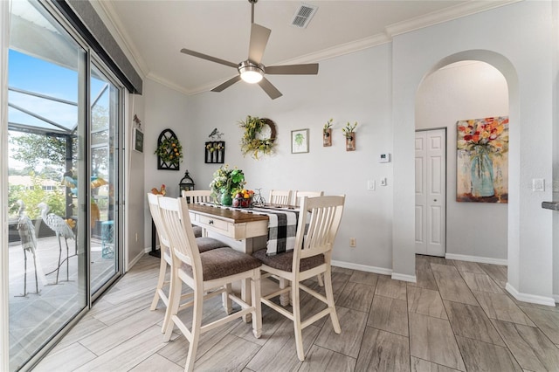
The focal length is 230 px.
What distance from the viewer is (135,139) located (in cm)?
295

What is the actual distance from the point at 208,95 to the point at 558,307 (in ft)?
16.5

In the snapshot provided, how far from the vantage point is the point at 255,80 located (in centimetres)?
203

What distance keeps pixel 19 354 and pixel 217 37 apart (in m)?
3.18

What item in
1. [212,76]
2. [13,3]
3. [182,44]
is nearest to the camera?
[13,3]

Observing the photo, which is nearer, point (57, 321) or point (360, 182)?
point (57, 321)

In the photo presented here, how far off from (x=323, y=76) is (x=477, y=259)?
3281mm

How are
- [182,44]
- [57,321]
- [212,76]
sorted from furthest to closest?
1. [212,76]
2. [182,44]
3. [57,321]

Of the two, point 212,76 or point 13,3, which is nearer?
point 13,3

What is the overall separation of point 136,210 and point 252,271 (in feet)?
7.88

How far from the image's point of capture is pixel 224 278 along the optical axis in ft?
4.72

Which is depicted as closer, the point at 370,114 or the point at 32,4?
the point at 32,4

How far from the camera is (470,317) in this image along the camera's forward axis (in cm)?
183

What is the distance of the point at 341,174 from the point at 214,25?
227 centimetres

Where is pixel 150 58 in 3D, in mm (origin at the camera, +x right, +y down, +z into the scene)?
(-1771, -1747, 3129)

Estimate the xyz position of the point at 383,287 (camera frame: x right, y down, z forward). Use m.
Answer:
(1.07, 1.06, 2.36)

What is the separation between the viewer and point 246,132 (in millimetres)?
3611

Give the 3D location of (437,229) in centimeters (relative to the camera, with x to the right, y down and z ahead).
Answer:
(233, 64, 337)

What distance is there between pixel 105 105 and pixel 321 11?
97.4 inches

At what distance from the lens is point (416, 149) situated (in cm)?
346

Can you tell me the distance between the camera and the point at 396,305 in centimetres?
201

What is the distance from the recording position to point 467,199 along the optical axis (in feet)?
10.4

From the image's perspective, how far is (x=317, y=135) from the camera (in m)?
3.12
